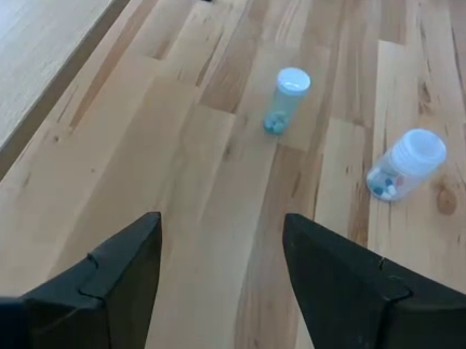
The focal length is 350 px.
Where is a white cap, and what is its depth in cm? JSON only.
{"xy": [294, 81], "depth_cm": 28.1}
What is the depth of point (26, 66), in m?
0.152
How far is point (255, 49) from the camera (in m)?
0.388
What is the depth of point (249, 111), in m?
0.340
